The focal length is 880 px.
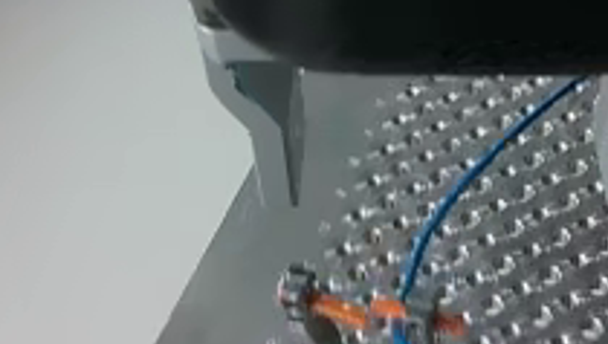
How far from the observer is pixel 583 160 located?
398mm

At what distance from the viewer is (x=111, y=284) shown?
4.279 ft

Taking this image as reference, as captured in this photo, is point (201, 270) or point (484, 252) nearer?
point (484, 252)

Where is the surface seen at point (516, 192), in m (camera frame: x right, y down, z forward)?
(0.097, 0.009, 0.397)

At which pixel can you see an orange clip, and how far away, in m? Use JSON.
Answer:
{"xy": [343, 316], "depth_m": 0.186}

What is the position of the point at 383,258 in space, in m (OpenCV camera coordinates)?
(0.035, 0.038, 0.387)

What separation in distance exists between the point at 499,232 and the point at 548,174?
40 mm

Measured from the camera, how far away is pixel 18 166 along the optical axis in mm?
1481

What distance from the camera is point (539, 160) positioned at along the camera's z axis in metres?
0.406

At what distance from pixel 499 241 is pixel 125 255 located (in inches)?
40.08

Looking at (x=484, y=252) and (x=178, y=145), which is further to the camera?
(x=178, y=145)

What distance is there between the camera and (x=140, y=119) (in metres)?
1.504

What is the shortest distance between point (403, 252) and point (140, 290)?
0.954 m

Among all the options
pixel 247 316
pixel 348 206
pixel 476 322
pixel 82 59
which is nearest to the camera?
pixel 476 322

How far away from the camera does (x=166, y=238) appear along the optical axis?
1342 millimetres

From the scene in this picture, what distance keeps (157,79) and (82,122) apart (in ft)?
0.477

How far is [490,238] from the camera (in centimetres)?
38.3

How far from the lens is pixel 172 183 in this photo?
4.616 ft
